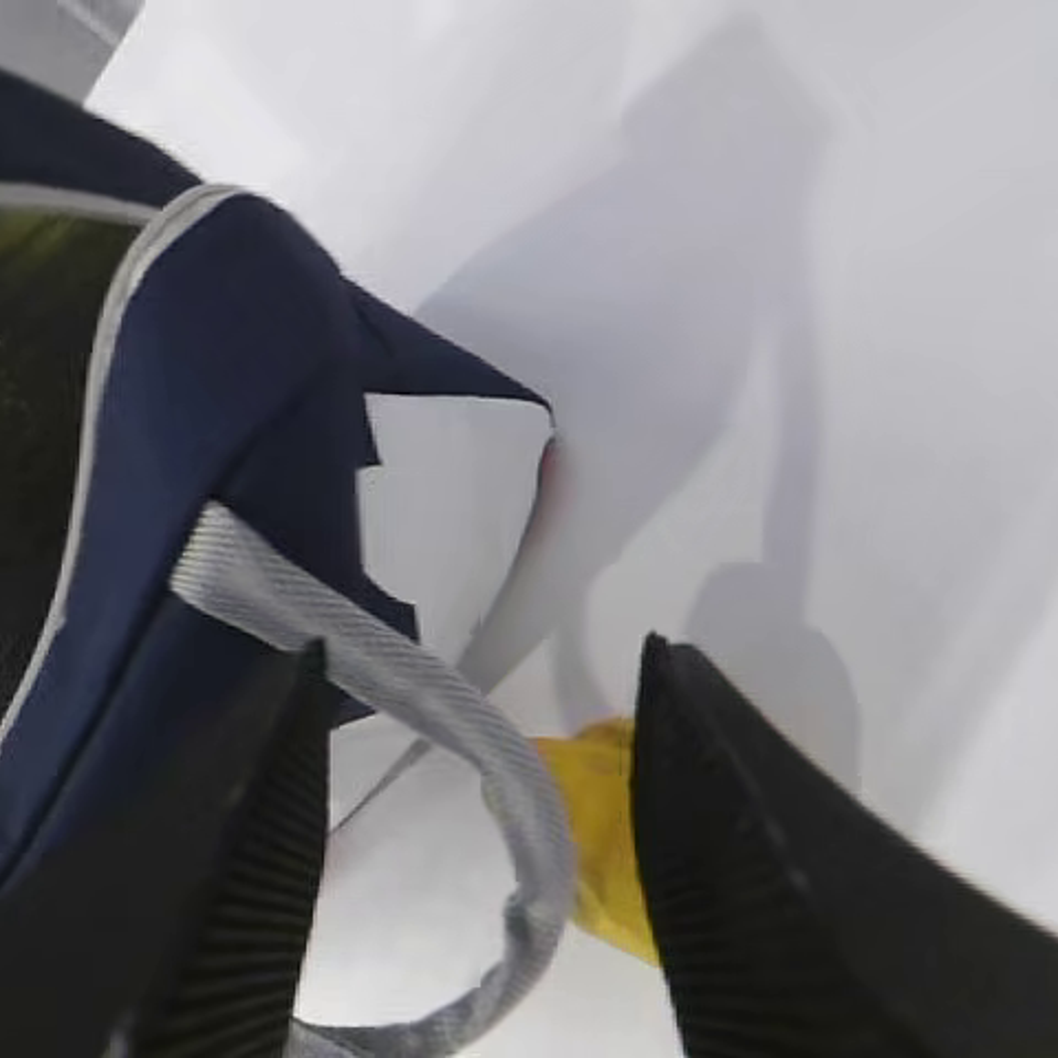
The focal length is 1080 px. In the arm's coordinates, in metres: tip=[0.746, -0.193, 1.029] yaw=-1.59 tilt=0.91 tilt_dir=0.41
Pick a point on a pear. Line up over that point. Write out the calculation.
Pear: at (596, 829)
Going straight down, the gripper lands at: (836, 832)
Offset right in the image ≈ -0.049 m
Offset up in the image ≈ -0.001 m
Image right, in the arm's axes = (cos(yaw), sin(yaw)) = (cos(-1.59), sin(-1.59)) = (-0.019, -1.000)
Image up, in the arm's axes = (-sin(yaw), cos(yaw)) = (1.000, -0.019)
Move = offset right × image right + offset up × image up = -0.049 × (-0.019, -1.000) + (-0.001) × (1.000, -0.019) = (0.000, 0.049) m
Target = tip + move = (0.746, -0.193) + (0.000, 0.049) = (0.746, -0.144) m
Distance to move = √(0.000² + 0.049²) = 0.049 m
Lined up before moving (within 0.02 m)? 0.049 ≥ 0.02, so no
